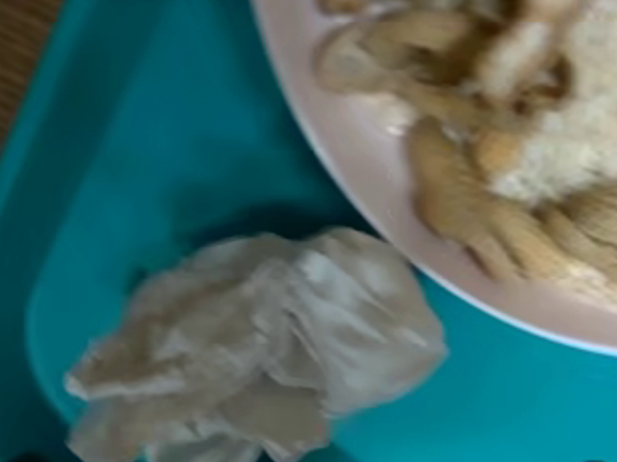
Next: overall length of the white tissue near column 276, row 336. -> about 7.2 cm
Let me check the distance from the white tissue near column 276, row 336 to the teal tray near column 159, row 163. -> about 5.0 cm
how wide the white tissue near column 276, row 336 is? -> about 4.4 cm
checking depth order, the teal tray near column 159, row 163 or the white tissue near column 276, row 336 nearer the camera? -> the white tissue
